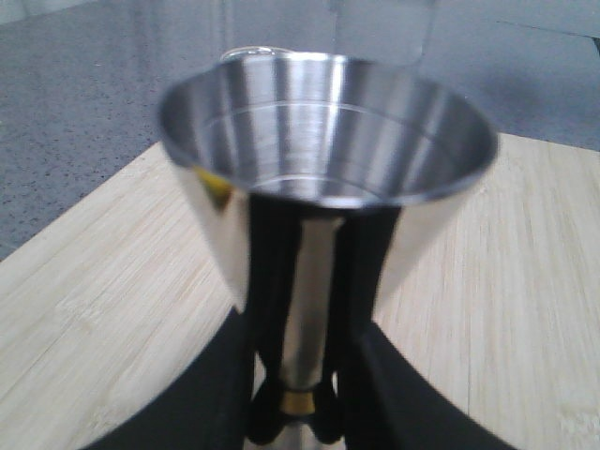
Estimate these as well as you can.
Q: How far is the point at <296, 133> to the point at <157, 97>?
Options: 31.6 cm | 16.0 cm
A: 31.6 cm
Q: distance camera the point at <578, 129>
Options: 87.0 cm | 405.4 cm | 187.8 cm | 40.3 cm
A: 40.3 cm
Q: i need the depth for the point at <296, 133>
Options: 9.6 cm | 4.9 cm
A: 9.6 cm
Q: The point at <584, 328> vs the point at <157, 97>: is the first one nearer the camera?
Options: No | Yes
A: Yes
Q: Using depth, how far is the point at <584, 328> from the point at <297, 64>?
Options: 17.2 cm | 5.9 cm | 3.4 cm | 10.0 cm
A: 17.2 cm
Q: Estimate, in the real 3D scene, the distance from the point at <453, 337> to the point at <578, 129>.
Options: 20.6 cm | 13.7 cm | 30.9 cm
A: 30.9 cm
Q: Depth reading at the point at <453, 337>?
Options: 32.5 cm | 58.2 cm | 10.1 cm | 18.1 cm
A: 18.1 cm
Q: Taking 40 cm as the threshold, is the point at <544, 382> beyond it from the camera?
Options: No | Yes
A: No
